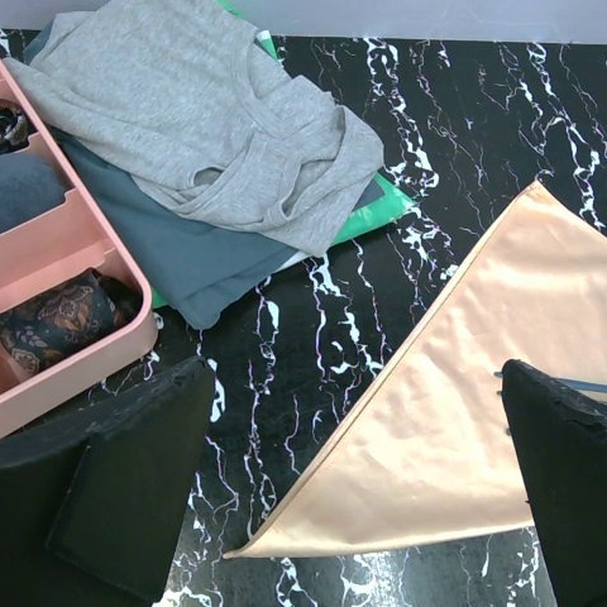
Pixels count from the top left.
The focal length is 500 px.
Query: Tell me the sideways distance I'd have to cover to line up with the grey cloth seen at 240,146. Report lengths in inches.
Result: 4.4 inches left.
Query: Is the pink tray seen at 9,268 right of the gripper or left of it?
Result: Left.
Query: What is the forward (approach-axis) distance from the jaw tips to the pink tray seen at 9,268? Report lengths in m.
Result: Around 0.189 meters.
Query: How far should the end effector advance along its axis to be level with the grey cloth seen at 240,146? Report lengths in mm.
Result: Around 307 millimeters.
